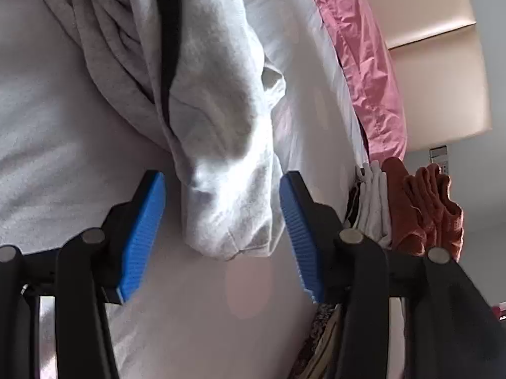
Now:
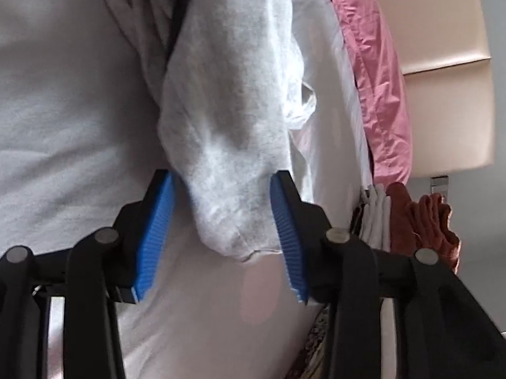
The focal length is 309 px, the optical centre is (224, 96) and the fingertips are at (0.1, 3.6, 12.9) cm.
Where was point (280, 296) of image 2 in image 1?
[274, 288]
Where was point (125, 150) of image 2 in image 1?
[77, 148]
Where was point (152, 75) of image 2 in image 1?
[97, 70]
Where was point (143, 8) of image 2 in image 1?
[84, 7]
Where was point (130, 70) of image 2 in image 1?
[77, 68]
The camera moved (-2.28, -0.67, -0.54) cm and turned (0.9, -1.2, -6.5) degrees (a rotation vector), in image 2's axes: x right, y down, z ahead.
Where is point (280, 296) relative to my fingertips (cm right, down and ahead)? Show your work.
Same point in image 1: (274, 288)
Lens distortion: too large to triangulate
Depth by eye ≈ 23.9 cm
Right of the camera ≈ 5.3 cm
Down from the camera ≈ 18.5 cm
Offset = (right, down, depth) - fingertips = (5.3, 18.5, 23.9) - (0.1, 3.6, 12.9) = (5.2, 14.9, 11.0) cm
Would closing now pinch that exact spot? no
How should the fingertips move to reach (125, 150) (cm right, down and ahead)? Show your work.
Same point in image 1: (77, 148)
Lens distortion: too large to triangulate
Depth by eye ≈ 14.0 cm
Right of the camera ≈ -4.7 cm
Down from the camera ≈ 2.6 cm
Offset = (right, down, depth) - fingertips = (-4.7, 2.6, 14.0) - (0.1, 3.6, 12.9) = (-4.8, -1.0, 1.1) cm
Would closing now pinch that exact spot? maybe
